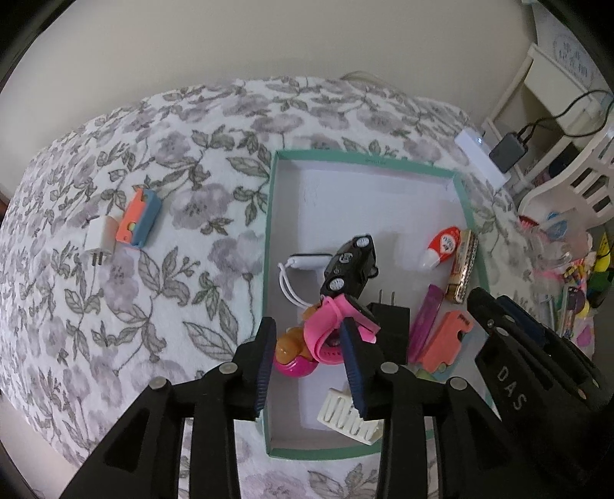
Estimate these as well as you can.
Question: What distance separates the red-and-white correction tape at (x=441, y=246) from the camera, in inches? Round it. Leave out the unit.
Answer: 9

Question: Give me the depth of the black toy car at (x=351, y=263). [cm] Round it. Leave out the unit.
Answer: 17

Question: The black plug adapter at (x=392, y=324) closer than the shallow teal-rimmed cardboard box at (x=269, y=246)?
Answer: Yep

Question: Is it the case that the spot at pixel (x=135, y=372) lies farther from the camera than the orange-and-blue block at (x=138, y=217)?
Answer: Nope

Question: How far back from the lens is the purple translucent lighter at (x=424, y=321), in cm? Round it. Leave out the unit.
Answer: 20

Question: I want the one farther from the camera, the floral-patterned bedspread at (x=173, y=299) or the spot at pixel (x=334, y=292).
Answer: floral-patterned bedspread at (x=173, y=299)

